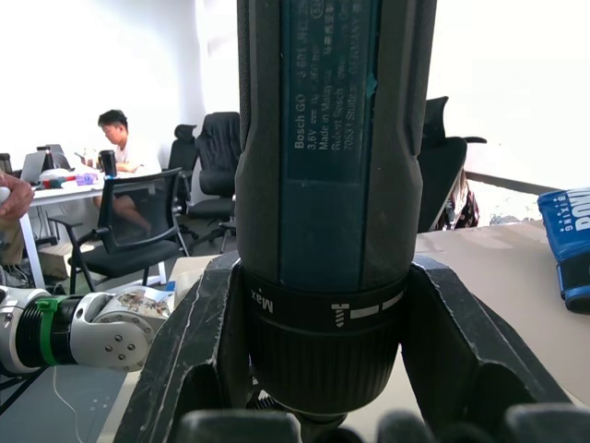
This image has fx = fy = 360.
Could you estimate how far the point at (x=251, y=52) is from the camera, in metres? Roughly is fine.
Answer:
Roughly 0.06 m.
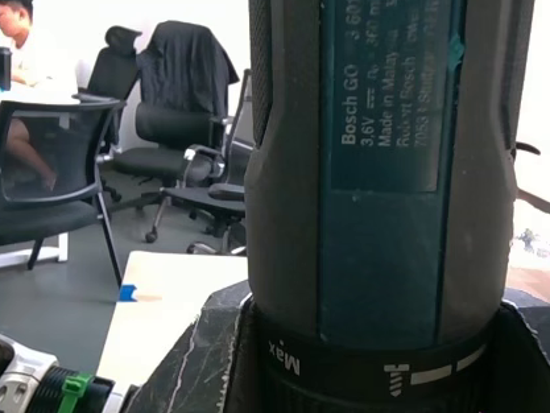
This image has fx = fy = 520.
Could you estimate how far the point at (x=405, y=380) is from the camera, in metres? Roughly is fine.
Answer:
Roughly 0.07 m.
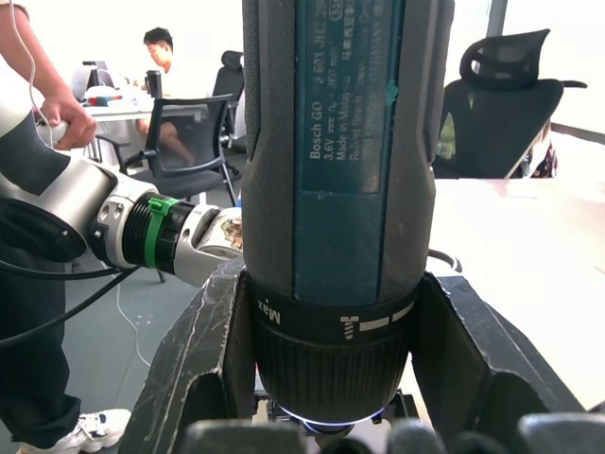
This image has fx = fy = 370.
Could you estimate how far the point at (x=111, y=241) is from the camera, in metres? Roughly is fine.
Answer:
Roughly 0.26 m.
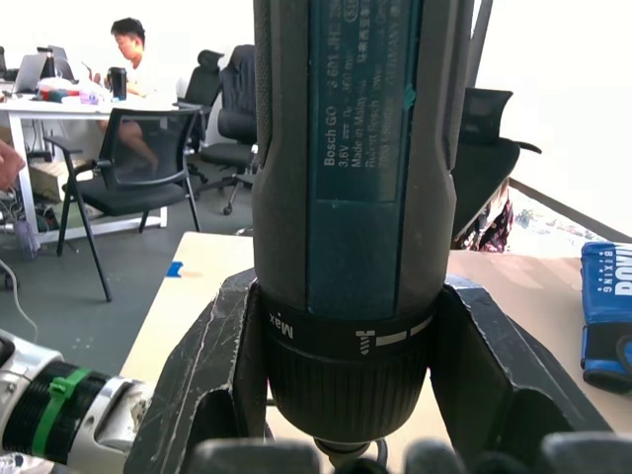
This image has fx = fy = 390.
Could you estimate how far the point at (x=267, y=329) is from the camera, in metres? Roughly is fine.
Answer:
Roughly 0.08 m.
